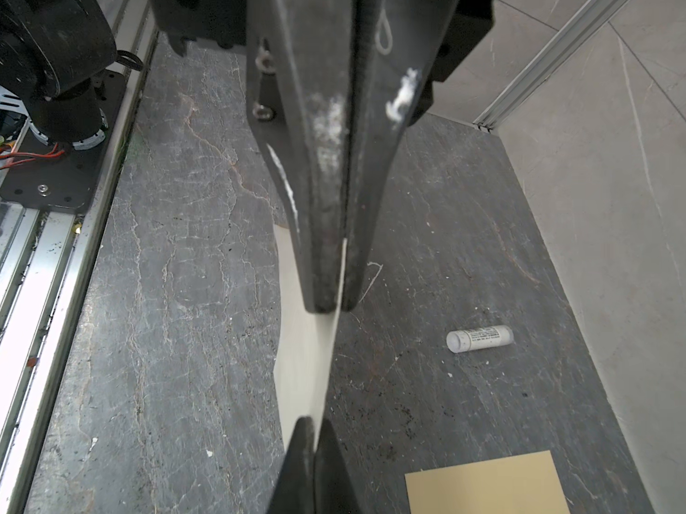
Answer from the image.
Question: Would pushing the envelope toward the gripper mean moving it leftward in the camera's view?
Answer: Yes

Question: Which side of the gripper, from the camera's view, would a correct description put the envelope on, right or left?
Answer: Right

